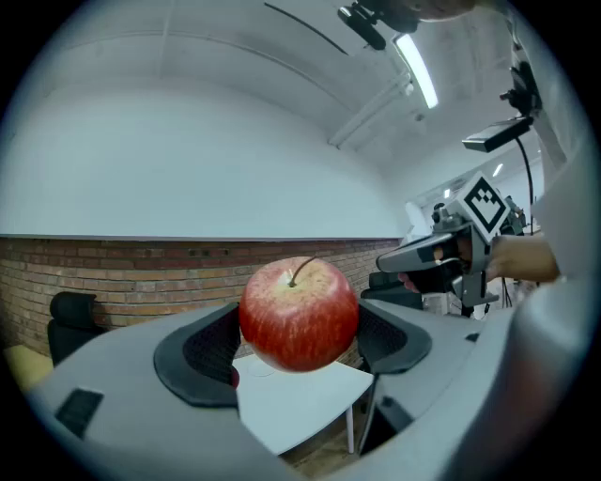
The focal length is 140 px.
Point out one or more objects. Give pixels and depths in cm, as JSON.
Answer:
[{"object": "apple", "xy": [299, 316], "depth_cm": 6.0}]

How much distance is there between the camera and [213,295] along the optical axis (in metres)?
0.662

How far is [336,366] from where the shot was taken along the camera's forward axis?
53.8 cm

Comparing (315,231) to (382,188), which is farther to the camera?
(382,188)

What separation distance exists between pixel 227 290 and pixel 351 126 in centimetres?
214.4

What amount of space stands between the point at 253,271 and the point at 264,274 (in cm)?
81.2

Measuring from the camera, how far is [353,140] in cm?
208.2

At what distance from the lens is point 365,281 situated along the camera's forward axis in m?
1.469

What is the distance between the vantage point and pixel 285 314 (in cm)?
6.1

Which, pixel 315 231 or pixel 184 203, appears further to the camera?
pixel 315 231

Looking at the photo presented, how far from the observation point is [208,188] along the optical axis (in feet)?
2.192

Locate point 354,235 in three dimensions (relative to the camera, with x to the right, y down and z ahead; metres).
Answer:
(0.550, -0.024, 1.342)

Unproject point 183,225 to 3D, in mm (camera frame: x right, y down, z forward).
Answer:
(-538, -55, 555)

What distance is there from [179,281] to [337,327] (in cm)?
83.4

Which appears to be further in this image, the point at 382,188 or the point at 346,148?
the point at 382,188

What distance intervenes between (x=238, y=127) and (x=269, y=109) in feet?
2.022

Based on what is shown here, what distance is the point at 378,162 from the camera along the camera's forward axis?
2707mm

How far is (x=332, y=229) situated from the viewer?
3.818 ft
